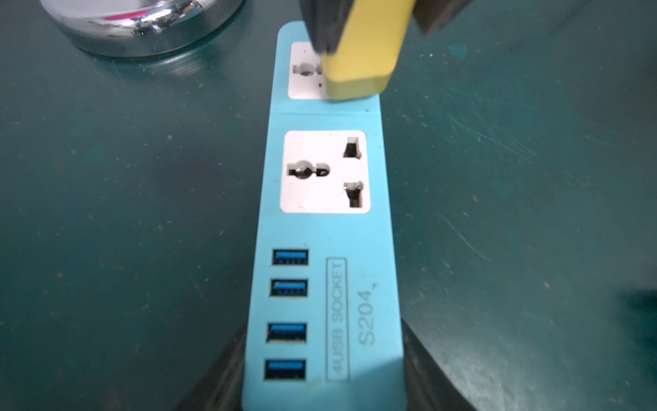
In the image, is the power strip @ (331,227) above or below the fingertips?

Above

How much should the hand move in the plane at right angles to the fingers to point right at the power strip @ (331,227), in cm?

Right by 0 cm, up by 4 cm

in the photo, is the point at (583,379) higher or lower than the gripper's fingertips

Lower

